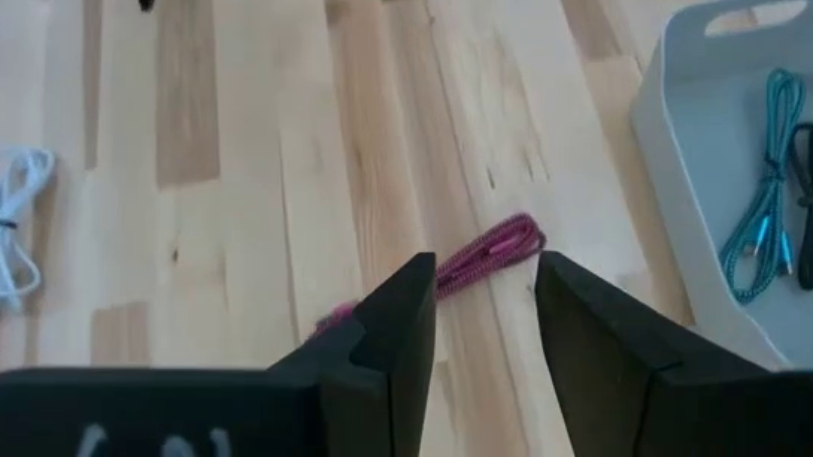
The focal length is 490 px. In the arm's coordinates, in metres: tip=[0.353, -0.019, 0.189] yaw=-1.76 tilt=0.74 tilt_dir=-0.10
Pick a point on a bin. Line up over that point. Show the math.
Bin: at (675, 144)
Where the gripper would land: (486, 342)
Error right in the image ~ 0.105 m
Error up in the image ~ 0.099 m
Image right, in the arm's axes = (cos(yaw), sin(yaw)) = (cos(-1.76), sin(-1.76)) = (-0.188, -0.982)
Image up, in the arm's axes = (-sin(yaw), cos(yaw)) = (0.982, -0.188)
Move = error right * image right + error up * image up = 0.105 * (-0.188, -0.982) + 0.099 * (0.982, -0.188) = (0.077, -0.122) m
New position = tip + move = (0.353, -0.019) + (0.077, -0.122) = (0.430, -0.141) m
Distance to move = sqrt(0.077**2 + (-0.122)**2) = 0.144 m
Already lined up (within 0.02 m)? 0.144 >= 0.02, so no
